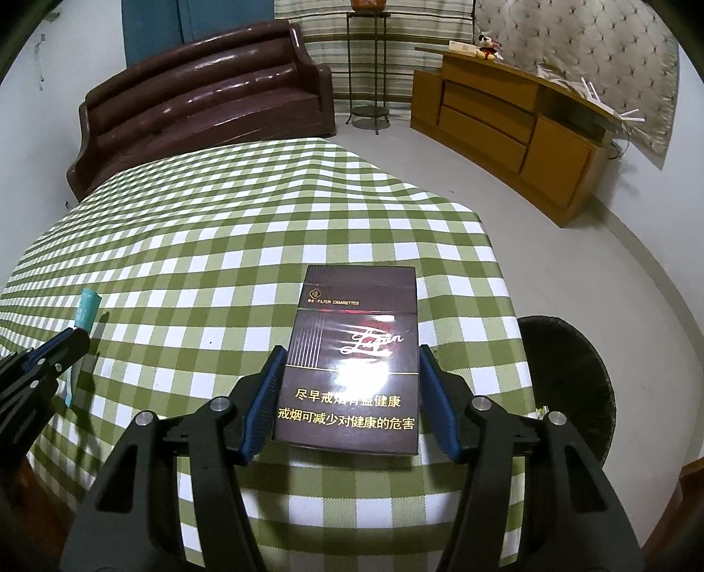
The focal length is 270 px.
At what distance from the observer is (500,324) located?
12.7cm

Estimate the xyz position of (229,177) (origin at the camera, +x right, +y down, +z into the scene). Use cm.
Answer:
(-14.2, -12.2, 27.4)

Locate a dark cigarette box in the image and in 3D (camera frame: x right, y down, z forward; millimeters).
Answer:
(352, 352), at (0, 28, 107)

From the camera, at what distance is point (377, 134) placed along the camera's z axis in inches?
65.41

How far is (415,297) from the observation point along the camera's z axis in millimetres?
123

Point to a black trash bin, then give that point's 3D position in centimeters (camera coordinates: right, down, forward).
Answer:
(568, 383), at (27.1, 12.6, 24.2)

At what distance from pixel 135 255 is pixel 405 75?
7.018ft

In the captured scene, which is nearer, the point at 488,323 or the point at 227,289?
the point at 488,323

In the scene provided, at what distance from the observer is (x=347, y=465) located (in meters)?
0.091

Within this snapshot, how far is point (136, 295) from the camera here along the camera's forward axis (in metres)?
0.152

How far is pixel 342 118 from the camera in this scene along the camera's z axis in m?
1.824

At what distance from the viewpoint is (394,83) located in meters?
1.616

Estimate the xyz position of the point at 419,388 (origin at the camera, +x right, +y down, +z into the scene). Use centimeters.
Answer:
(2.5, 4.0, 9.6)

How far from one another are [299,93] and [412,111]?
0.803 metres

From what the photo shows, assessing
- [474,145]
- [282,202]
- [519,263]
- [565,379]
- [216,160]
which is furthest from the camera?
[474,145]

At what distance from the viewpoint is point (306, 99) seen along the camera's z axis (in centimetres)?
138.0

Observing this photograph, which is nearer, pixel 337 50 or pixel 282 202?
pixel 282 202

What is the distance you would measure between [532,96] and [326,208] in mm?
1317

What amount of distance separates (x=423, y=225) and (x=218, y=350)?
5.84 inches
